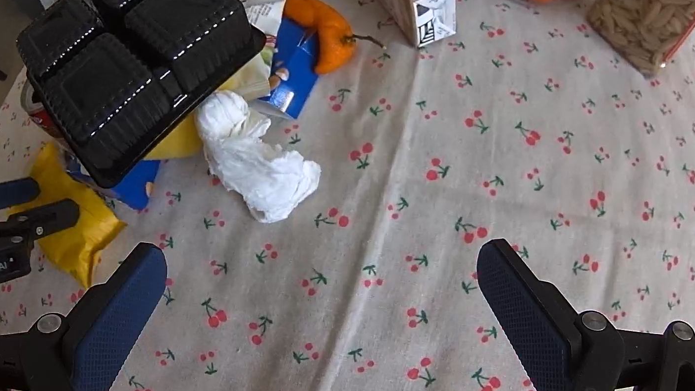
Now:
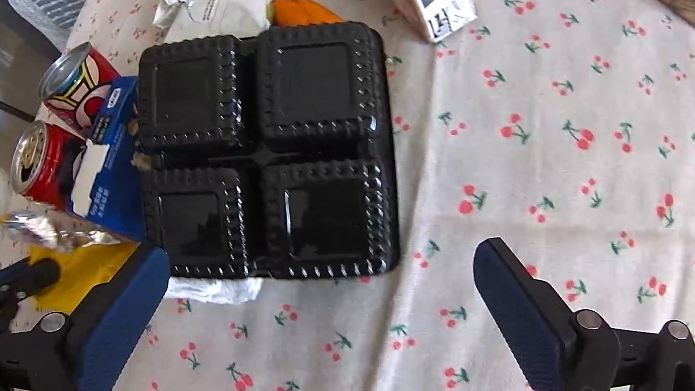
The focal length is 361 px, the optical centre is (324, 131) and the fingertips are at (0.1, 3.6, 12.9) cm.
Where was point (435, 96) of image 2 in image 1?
[414, 87]
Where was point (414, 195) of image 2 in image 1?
[391, 160]
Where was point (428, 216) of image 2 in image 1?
[401, 178]
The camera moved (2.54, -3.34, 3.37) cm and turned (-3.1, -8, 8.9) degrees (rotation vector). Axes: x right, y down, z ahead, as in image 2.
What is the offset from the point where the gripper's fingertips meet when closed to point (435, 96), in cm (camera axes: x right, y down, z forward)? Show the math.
Match in image 1: (414, 87)
Lens distortion: small
Corrected for the turn = (414, 87) rotated by (3.1, 8, -8.9) degrees = (461, 46)
Parallax in y = 46 − 96 = -50 px
Pixels from centre = 46 − 131 = -85 px
Depth = (focal length × move down − pixels from centre × move ahead) ÷ parallax = (361 × (-3.34) − (-85) × 3.37) ÷ (-50) = (-1205.74 − (-286.45)) ÷ (-50) = -919.29 ÷ (-50) = 18.4 cm
Right of the camera ≈ 5.9 cm
Down from the camera ≈ -1.9 cm
Offset = (right, down, depth) − fingertips = (5.9, -1.9, 18.4) − (0.1, 3.6, 12.9) = (5.8, -5.5, 5.5) cm
Would the fingertips close on that exact spot? no
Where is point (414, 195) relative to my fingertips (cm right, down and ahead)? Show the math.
Match in image 1: (391, 160)
Lens distortion: small
Corrected for the turn = (391, 160) rotated by (3.1, 8, -8.9) degrees = (447, 126)
Parallax in y = 126 − 195 = -69 px
Pixels from centre = 126 − 131 = -5 px
Depth = (focal length × move down − pixels from centre × move ahead) ÷ parallax = (361 × (-3.34) − (-5) × 3.37) ÷ (-69) = (-1205.74 − (-16.85)) ÷ (-69) = -1188.89 ÷ (-69) = 17.2 cm
Right of the camera ≈ 4.4 cm
Down from the camera ≈ 3.2 cm
Offset = (right, down, depth) − fingertips = (4.4, 3.2, 17.2) − (0.1, 3.6, 12.9) = (4.3, -0.4, 4.3) cm
Would the fingertips close on that exact spot? no
